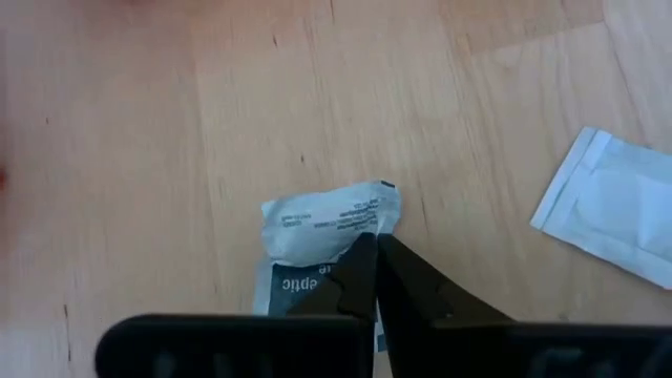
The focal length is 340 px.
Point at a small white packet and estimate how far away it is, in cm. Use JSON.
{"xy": [605, 206], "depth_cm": 10.5}
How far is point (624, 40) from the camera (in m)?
0.109
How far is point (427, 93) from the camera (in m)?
0.122
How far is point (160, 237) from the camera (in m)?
0.134
